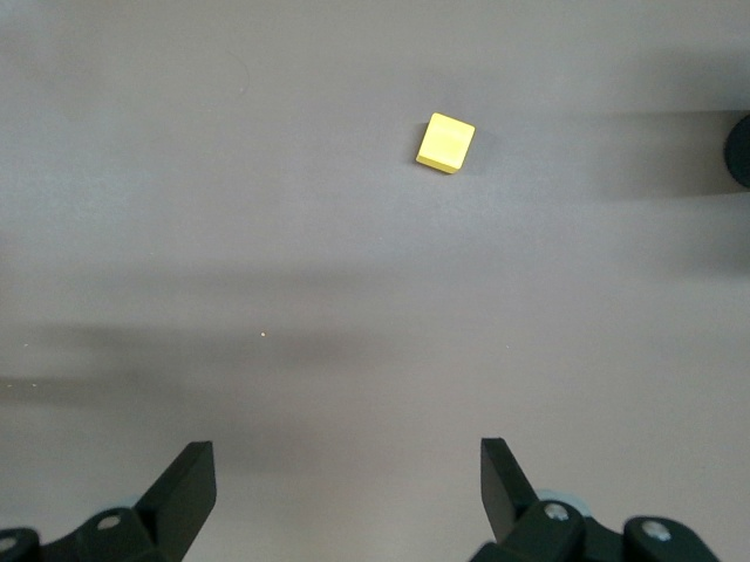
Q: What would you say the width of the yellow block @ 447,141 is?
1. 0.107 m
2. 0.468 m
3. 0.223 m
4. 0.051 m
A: 4.
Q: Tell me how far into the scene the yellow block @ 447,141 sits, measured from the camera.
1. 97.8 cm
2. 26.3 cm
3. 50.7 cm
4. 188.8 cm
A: 3.
